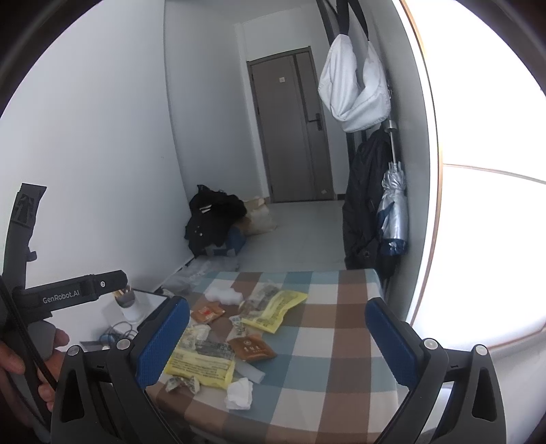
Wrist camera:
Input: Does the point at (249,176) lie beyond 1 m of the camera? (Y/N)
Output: Y
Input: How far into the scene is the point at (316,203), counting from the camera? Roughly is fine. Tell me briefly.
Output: Somewhere near 2.5 m.
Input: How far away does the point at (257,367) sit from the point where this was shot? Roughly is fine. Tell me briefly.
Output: Somewhere near 0.3 m.
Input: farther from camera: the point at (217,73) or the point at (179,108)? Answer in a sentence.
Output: The farther one is the point at (217,73).
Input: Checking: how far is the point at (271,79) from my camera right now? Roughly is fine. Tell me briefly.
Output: 2.1 m.
